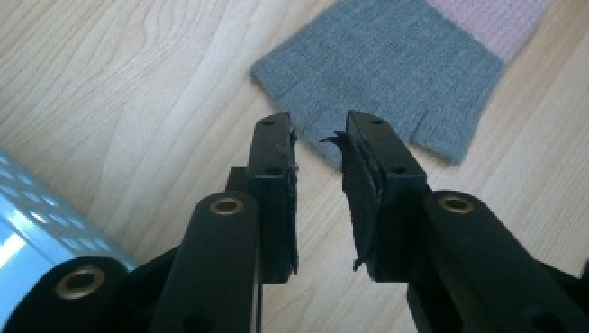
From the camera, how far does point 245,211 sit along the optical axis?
7.5cm

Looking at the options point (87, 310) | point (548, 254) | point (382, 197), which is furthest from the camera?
point (548, 254)

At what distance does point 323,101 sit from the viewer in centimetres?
20.5

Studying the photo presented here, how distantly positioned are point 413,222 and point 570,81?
0.211 metres

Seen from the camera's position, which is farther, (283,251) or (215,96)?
(215,96)

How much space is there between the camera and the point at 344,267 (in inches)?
7.79

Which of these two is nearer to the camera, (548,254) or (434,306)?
(434,306)

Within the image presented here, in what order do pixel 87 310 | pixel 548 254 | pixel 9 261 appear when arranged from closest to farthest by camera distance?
pixel 87 310, pixel 9 261, pixel 548 254

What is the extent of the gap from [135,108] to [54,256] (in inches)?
4.31

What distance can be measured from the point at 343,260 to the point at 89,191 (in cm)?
13.1

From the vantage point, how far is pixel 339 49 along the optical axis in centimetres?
21.2

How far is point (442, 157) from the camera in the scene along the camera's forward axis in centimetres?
21.2

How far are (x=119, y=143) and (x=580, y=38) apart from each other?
27.4 cm

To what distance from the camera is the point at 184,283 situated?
0.058m

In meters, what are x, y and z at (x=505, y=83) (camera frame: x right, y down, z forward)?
(0.122, -0.048, 0.224)

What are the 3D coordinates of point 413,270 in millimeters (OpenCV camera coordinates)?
(25, 22, 83)

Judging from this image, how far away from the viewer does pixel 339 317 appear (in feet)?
0.634

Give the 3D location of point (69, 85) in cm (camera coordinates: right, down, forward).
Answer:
(-11.7, -4.2, 20.1)

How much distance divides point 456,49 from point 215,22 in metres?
0.136

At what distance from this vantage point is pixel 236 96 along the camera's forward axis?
20.8 cm

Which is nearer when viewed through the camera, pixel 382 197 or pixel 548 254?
pixel 382 197

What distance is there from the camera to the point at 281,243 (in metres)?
0.086

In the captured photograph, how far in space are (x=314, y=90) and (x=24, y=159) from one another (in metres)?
0.150
